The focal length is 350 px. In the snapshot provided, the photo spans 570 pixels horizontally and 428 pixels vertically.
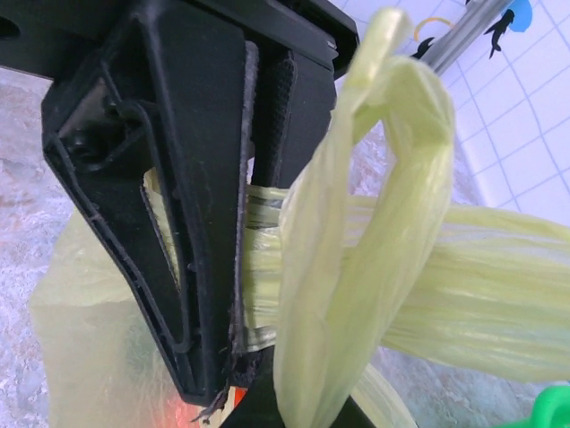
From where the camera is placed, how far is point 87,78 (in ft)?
0.236

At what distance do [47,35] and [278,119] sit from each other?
5.1 cm

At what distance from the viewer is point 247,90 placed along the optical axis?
70 millimetres

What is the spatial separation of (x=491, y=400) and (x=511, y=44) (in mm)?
560

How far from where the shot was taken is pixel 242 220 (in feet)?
0.231

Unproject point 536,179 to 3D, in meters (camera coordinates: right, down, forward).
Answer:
(0.381, -0.053, 0.521)

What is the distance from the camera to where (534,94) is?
1.776 ft

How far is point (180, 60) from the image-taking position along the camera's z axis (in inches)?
2.30

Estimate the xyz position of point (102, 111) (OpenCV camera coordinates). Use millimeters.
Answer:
(-41, -23, 78)

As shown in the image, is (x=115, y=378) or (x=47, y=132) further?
(x=115, y=378)

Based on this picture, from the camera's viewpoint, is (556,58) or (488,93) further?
(488,93)

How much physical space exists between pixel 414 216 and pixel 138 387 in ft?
0.855

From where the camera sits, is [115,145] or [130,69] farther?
[115,145]

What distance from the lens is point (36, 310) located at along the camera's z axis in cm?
26.1

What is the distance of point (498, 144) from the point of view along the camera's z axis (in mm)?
588

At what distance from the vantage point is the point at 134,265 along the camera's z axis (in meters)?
0.085

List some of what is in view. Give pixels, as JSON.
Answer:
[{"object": "handle strips", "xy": [464, 267]}]
